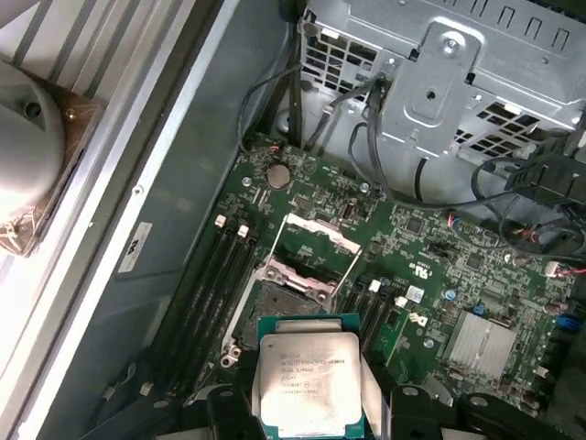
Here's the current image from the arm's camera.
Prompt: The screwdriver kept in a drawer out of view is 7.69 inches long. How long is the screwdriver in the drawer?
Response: The screwdriver is 7.69 inches long.

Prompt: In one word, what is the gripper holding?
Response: CPU

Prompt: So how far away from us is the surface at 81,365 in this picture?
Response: 20.3 centimetres

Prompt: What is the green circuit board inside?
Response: The green circuit board is inside a grey metal computer case.

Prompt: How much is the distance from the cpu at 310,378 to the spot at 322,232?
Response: 16.6 centimetres

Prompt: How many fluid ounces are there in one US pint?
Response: There are 16 US fluid ounces in one US pint.

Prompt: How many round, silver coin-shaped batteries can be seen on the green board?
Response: There is one coin-shaped battery on the board.

